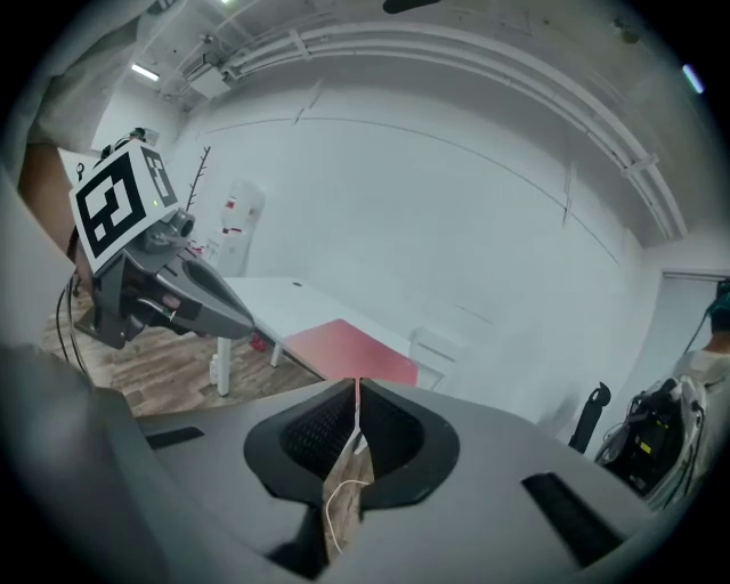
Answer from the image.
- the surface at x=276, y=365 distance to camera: 123 cm
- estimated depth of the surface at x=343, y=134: 105 cm
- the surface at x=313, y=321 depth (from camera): 70 cm
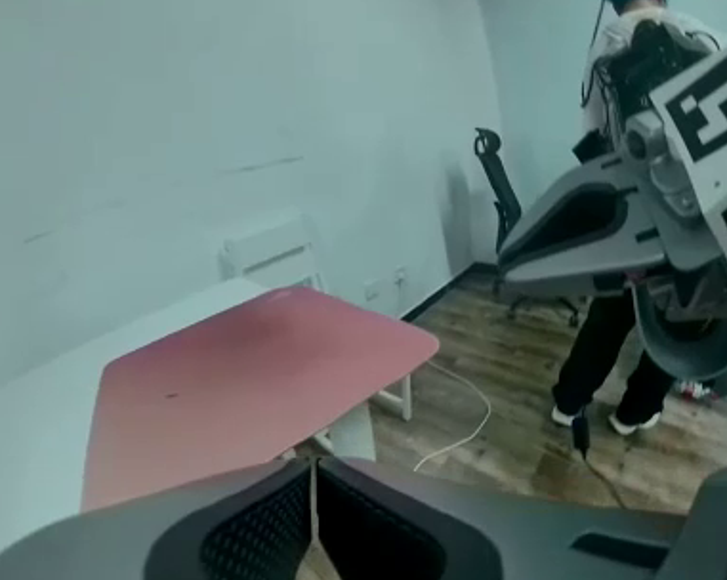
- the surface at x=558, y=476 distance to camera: 80 cm
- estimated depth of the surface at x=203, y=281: 85 cm
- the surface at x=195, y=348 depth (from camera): 40 cm
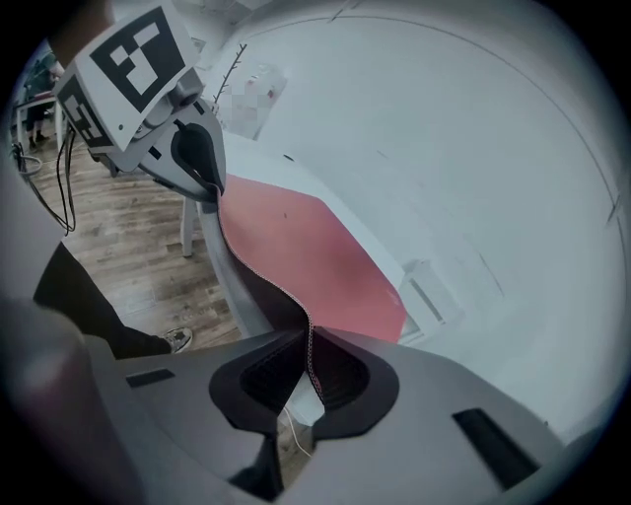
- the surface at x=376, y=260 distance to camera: 44 cm
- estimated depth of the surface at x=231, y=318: 73 cm
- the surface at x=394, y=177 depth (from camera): 63 cm
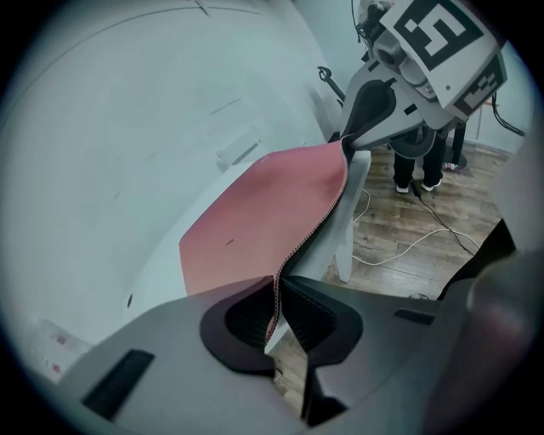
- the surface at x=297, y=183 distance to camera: 22 cm
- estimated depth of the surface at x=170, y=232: 46 cm
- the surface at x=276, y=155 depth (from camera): 37 cm
